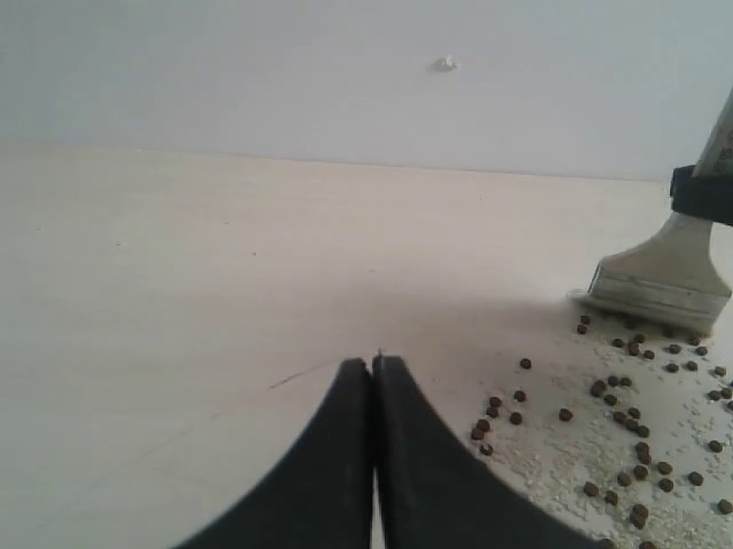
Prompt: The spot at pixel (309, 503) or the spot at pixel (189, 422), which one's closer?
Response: spot at pixel (309, 503)

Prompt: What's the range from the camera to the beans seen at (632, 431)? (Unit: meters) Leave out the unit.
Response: 0.361

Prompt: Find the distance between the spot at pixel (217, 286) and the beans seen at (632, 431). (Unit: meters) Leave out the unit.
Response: 0.312

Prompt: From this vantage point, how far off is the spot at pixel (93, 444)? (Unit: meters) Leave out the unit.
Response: 0.317

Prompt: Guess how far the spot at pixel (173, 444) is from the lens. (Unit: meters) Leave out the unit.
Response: 0.321

